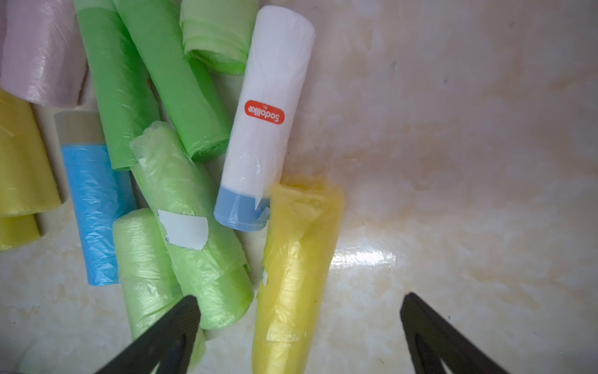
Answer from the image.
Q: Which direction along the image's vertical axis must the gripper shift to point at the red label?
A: up
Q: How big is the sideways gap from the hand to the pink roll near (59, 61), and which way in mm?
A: 211 millimetres left
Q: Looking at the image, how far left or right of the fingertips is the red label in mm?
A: 26 millimetres left
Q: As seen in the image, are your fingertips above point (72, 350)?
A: yes
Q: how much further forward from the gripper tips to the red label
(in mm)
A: 89 millimetres
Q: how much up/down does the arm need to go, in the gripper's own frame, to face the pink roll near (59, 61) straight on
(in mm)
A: 98 millimetres up
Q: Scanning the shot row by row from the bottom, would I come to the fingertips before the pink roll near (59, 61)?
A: yes
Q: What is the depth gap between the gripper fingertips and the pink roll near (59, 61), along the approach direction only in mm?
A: 147 millimetres
